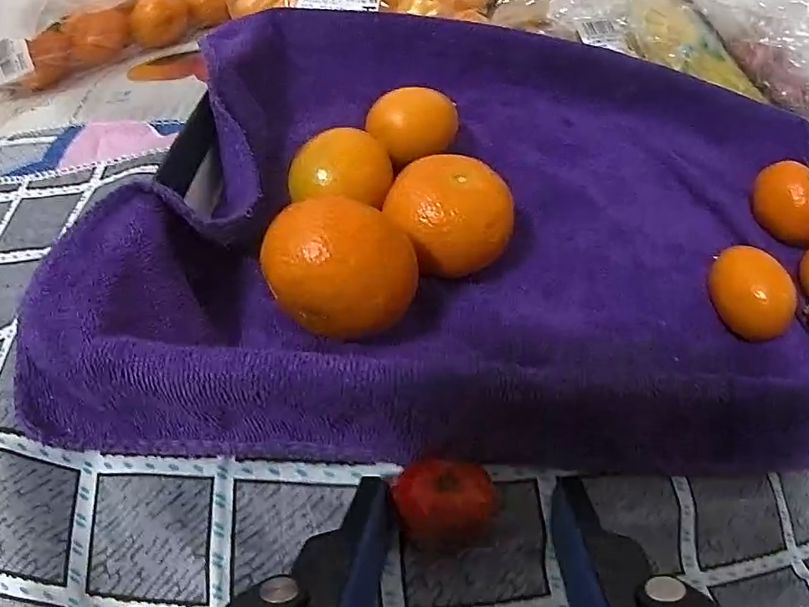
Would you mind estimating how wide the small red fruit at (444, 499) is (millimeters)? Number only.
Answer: 23
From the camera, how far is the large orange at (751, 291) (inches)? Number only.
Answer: 6.3
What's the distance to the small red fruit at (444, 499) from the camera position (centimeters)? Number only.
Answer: 11.0
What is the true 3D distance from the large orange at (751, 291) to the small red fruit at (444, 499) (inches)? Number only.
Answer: 5.1
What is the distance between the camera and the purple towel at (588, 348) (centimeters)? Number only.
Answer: 15.7
